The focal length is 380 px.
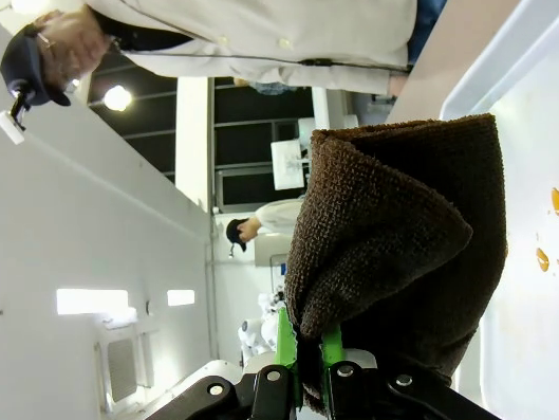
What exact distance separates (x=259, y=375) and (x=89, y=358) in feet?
9.068

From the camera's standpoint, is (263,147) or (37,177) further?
(263,147)

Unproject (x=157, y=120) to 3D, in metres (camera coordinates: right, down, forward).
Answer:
(-1.846, -1.359, 5.562)

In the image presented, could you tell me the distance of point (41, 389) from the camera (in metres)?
1.763

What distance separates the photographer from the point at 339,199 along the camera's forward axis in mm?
102

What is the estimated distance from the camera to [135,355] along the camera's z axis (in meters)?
3.012

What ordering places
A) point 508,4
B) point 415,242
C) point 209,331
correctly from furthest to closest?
1. point 209,331
2. point 508,4
3. point 415,242

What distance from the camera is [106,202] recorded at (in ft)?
9.555

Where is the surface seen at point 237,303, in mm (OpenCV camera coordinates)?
(-627, 1363, 5546)

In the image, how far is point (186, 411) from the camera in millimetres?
86

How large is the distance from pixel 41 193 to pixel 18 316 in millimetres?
770

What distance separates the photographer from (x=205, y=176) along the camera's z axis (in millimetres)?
5536

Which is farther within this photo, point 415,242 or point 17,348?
point 17,348

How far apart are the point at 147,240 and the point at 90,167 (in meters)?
1.133

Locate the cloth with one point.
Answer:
[401, 240]

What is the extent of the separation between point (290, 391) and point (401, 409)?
0.097 feet

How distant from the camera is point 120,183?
319.5 cm

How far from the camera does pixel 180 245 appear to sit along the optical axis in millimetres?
4494
